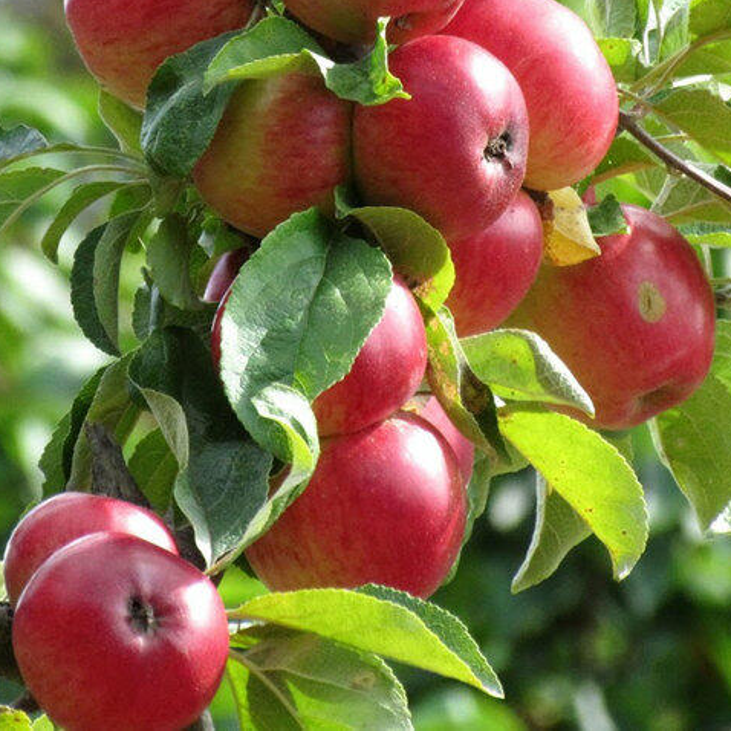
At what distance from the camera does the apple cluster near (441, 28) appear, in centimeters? 83 centimeters.
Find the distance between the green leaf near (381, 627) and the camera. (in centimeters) 73 centimeters.
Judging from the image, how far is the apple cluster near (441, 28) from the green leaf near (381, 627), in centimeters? 19 centimeters.
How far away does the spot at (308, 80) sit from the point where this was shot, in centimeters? 79 centimeters.
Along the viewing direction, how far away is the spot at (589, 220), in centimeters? 87 centimeters.
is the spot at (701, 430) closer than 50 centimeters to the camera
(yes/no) No.
